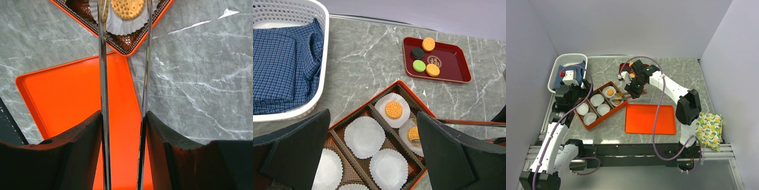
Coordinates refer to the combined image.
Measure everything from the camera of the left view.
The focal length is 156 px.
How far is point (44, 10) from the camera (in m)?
0.235
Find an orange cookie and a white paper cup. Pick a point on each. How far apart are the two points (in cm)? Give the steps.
Orange cookie: at (126, 8), depth ≈ 21.2 cm
White paper cup: at (122, 26), depth ≈ 22.2 cm
Difference in the image plane ≈ 2.2 cm
Depth difference = 22.2 - 21.2 = 1.0 cm
Straight-line distance = sqrt(difference in the image plane^2 + depth difference^2) = sqrt(2.2^2 + 1.0^2) = 2.4 cm
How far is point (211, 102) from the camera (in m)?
0.265
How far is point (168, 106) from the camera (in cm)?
27.6
